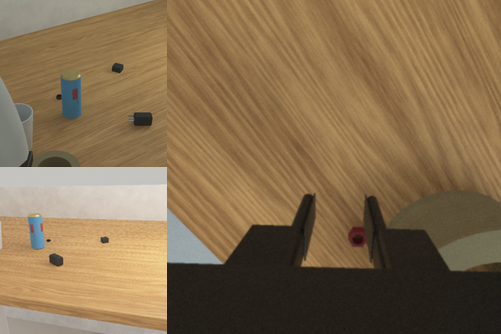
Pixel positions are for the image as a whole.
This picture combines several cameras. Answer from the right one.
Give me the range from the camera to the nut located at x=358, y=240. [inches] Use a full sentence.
In this image, the depth of the nut located at x=358, y=240 is roughly 6.2 in.

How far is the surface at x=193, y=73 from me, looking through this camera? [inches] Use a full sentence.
The z-distance from the camera to the surface at x=193, y=73 is 5.1 in.

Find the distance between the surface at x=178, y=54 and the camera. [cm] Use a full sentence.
The distance between the lens and the surface at x=178, y=54 is 12.7 cm.

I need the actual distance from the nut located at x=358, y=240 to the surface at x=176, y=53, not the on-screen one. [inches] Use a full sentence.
From the nut located at x=358, y=240 to the surface at x=176, y=53 it is 6.9 in.

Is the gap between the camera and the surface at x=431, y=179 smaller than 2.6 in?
No

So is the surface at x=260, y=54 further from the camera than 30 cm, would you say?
No

